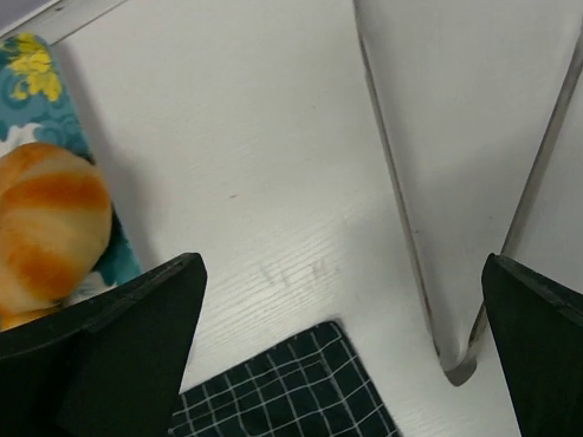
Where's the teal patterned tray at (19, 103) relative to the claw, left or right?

left

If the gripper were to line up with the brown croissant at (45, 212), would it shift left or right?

left

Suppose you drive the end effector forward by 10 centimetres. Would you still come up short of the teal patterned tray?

yes

